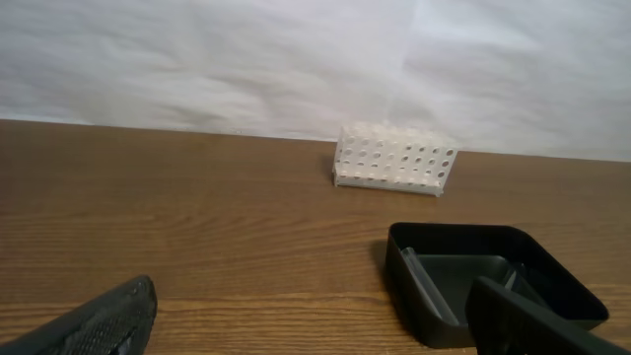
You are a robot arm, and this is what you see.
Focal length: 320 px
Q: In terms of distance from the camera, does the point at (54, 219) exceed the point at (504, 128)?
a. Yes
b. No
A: b. No
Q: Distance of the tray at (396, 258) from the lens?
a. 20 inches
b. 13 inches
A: b. 13 inches
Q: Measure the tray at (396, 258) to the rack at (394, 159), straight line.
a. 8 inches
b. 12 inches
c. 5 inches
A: a. 8 inches
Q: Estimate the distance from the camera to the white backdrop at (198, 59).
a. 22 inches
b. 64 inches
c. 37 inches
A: a. 22 inches
